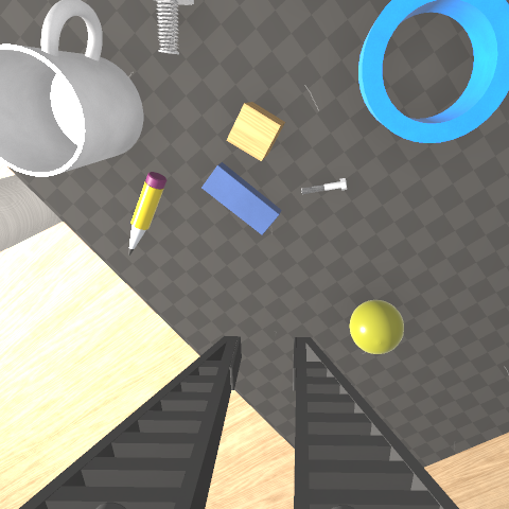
**The cube at column 256, row 130, left of the hand or right of it? Tell me briefly.**
It's left for the cube at column 256, row 130.

**Still short of the block at column 241, row 198 after the jaws advance 30 cm straight ahead? (yes/no)**
no

**what correction lines the end effector up with the mug? horizontal and vertical
Use a full sentence.**
The offset is 21.0 cm to the left and 6.8 cm up.

**Looking at the image, is the bolt at column 326, row 187 situated on the gripper's left or right? Tell me briefly.**
I'd say right.

**how far to strafe and how far to raise or lower to aim at the bolt at column 169, row 23
Reply in plain English.**
8.7 cm to the left and 12.6 cm up to line up with the bolt at column 169, row 23.

**What's the fingertip-to-target distance if the target is the marker? Tell me briefly.**
27.2 cm in a straight line.

